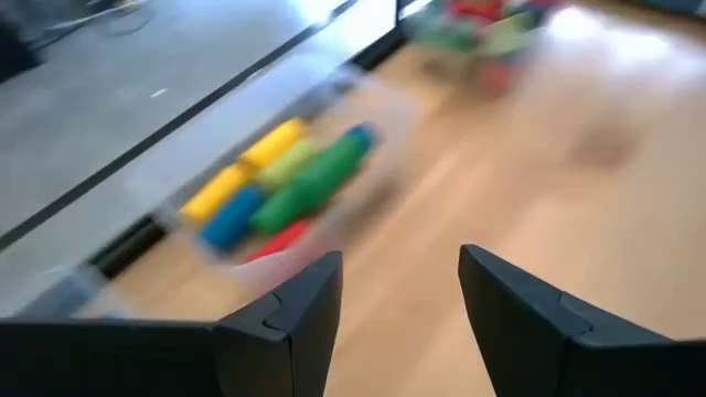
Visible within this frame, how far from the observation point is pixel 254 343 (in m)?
0.042

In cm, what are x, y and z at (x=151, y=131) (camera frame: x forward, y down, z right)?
(169.1, -33.7, -97.6)

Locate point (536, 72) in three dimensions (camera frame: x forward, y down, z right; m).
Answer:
(0.423, -0.155, 0.215)

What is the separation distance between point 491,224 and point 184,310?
270mm

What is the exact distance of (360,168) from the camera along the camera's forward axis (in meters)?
0.309

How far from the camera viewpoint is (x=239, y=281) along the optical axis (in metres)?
0.302

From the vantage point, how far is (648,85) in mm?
396

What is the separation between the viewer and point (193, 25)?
2214 millimetres

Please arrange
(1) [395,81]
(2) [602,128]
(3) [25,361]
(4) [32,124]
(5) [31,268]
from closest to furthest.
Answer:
(3) [25,361]
(2) [602,128]
(1) [395,81]
(5) [31,268]
(4) [32,124]

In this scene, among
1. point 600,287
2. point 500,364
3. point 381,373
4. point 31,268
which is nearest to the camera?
point 500,364

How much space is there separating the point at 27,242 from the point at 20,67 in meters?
1.332

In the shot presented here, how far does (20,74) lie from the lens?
2.055 m

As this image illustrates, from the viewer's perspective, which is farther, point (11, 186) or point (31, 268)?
point (11, 186)

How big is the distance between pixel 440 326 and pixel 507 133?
0.711 feet

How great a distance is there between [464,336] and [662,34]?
470mm

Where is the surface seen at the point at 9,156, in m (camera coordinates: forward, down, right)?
(1.666, -0.218, -1.635)

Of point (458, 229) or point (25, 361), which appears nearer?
point (25, 361)

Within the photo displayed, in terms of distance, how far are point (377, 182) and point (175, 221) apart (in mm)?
176

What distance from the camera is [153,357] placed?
0.035 metres

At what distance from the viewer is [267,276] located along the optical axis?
260 millimetres

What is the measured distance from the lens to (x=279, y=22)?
2184mm

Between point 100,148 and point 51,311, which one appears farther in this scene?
point 100,148

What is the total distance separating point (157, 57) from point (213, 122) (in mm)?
2157
